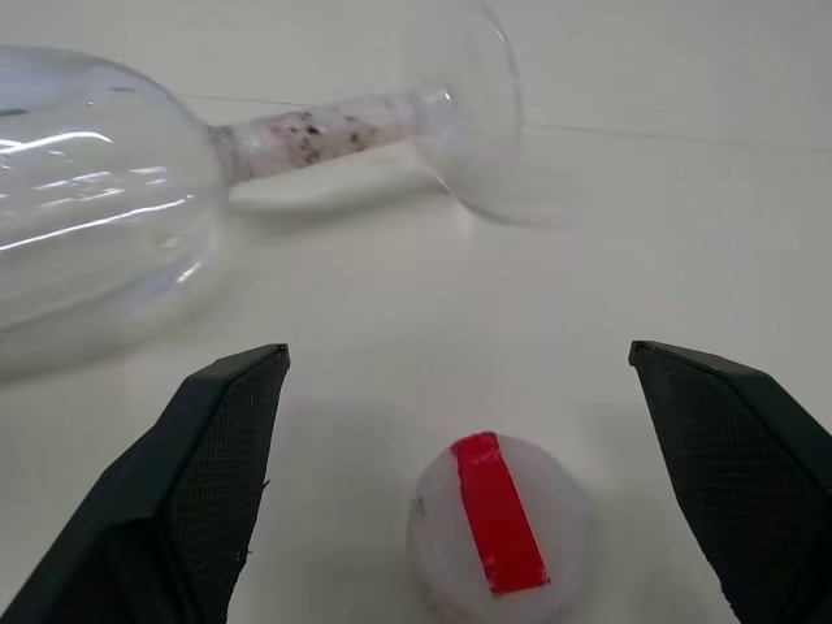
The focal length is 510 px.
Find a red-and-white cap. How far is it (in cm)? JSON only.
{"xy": [501, 524], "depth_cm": 9.4}
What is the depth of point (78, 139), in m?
0.12
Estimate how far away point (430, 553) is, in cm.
9.4
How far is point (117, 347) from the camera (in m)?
0.14
